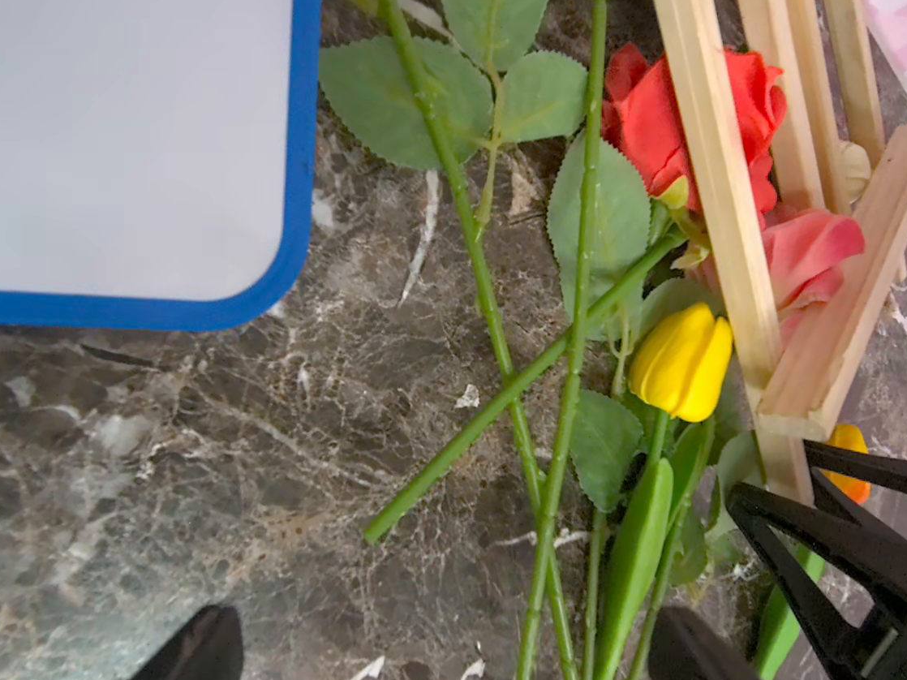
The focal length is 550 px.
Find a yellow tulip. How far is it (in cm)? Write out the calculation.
Pixel: (685, 350)
Opposite edges: (667, 412), (697, 302)
Apparent size = √((697 − 667)² + (412 − 302)²) = 114 px
Actual size ≈ 4.3 cm
Depth = focal length × actual size / apparent size = 550 × 4.3 / 114 = 20.7 cm
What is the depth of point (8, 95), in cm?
9.7
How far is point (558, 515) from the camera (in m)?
0.230
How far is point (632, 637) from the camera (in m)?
0.259
